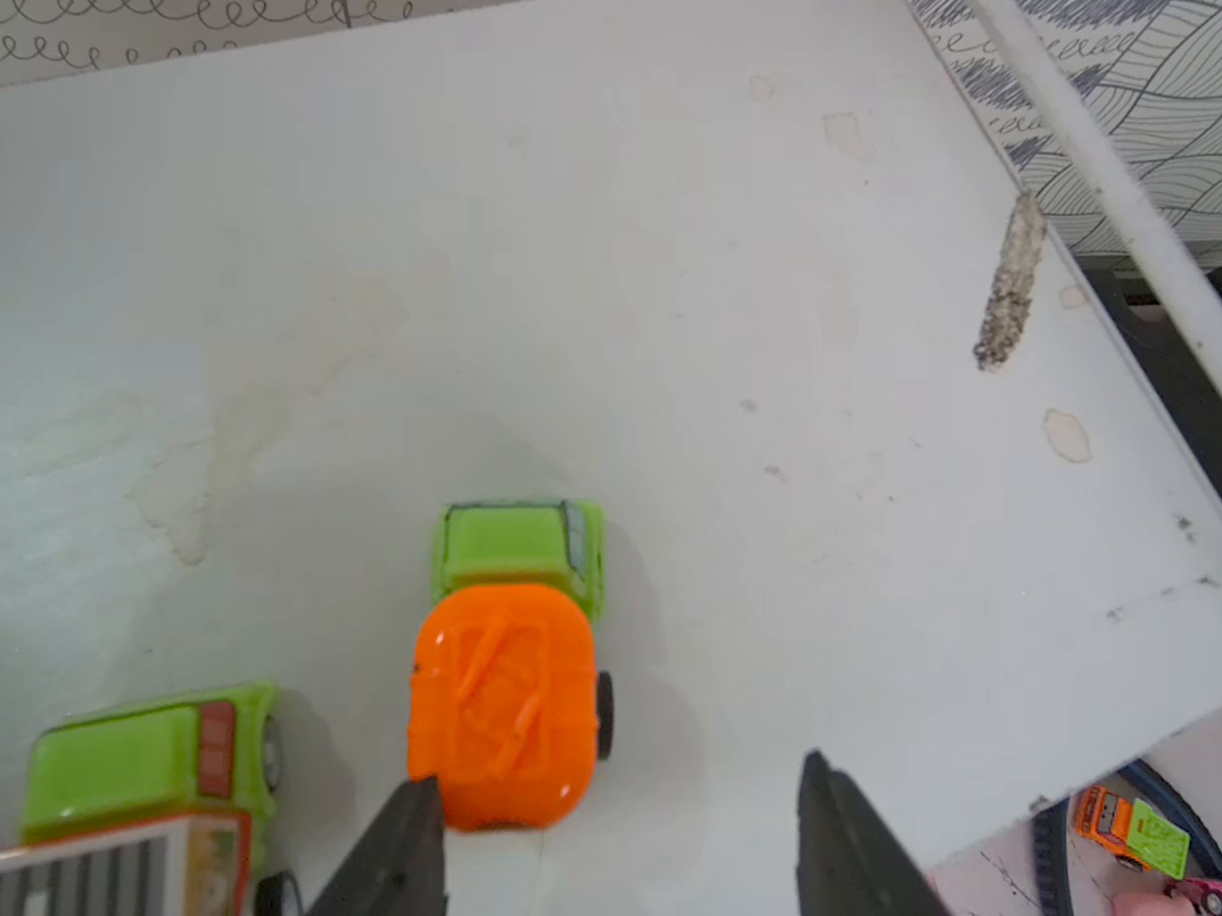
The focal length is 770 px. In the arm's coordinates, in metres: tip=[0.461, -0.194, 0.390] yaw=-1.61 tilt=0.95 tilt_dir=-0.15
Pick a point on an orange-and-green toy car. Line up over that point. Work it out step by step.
Orange-and-green toy car: pixel (511, 669)
Where the gripper would land: (592, 817)
Offset right in the picture ~ -0.015 m
Offset up in the picture ~ 0.017 m
Picture right, in the arm's axes = (cos(yaw), sin(yaw)) = (cos(-1.61), sin(-1.61)) = (-0.039, -0.999)
Picture up, in the arm's axes = (-sin(yaw), cos(yaw)) = (0.999, -0.039)
Move = offset right * picture right + offset up * picture up = -0.015 * (-0.039, -0.999) + 0.017 * (0.999, -0.039) = (0.018, 0.014) m
Goal = tip + move = (0.461, -0.194) + (0.018, 0.014) = (0.479, -0.180) m
Length of the move = sqrt(0.018**2 + 0.014**2) = 0.023 m
Already lined up (within 0.02 m)? 0.023 >= 0.02, so no
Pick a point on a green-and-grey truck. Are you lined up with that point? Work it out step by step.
Green-and-grey truck: pixel (151, 762)
Where the gripper would land: (592, 817)
Offset right in the picture ~ -0.059 m
Offset up in the picture ~ 0.007 m
Picture right, in the arm's axes = (cos(yaw), sin(yaw)) = (cos(-1.61), sin(-1.61)) = (-0.039, -0.999)
Picture up, in the arm's axes = (-sin(yaw), cos(yaw)) = (0.999, -0.039)
Move = offset right * picture right + offset up * picture up = -0.059 * (-0.039, -0.999) + 0.007 * (0.999, -0.039) = (0.009, 0.059) m
Goal = tip + move = (0.461, -0.194) + (0.009, 0.059) = (0.470, -0.135) m
Length of the move = sqrt(0.009**2 + 0.059**2) = 0.060 m
Lined up (within 0.02 m)? 0.060 >= 0.02, so no
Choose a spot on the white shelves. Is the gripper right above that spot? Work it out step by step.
White shelves: pixel (610, 256)
Where the gripper would land: (592, 817)
Offset right in the picture ~ 0.002 m
Offset up in the picture ~ 0.103 m
Picture right, in the arm's axes = (cos(yaw), sin(yaw)) = (cos(-1.61), sin(-1.61)) = (-0.039, -0.999)
Picture up, in the arm's axes = (-sin(yaw), cos(yaw)) = (0.999, -0.039)
Move = offset right * picture right + offset up * picture up = 0.002 * (-0.039, -0.999) + 0.103 * (0.999, -0.039) = (0.103, -0.006) m
Goal = tip + move = (0.461, -0.194) + (0.103, -0.006) = (0.564, -0.200) m
Length of the move = sqrt(0.103**2 + (-0.006)**2) = 0.103 m
Lined up (within 0.02 m)? 0.103 >= 0.02, so no
